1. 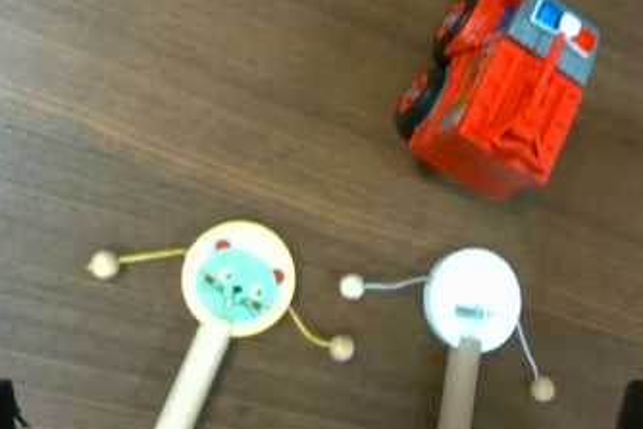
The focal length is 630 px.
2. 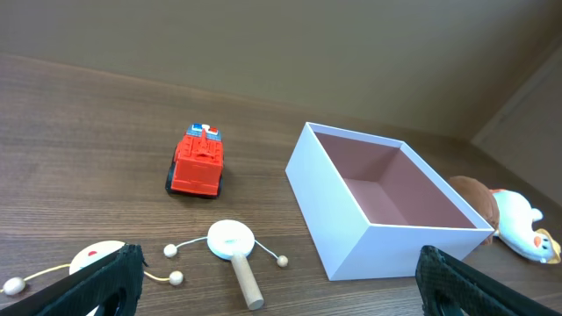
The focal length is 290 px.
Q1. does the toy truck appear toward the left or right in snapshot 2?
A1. left

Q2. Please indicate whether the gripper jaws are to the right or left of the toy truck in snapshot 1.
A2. left

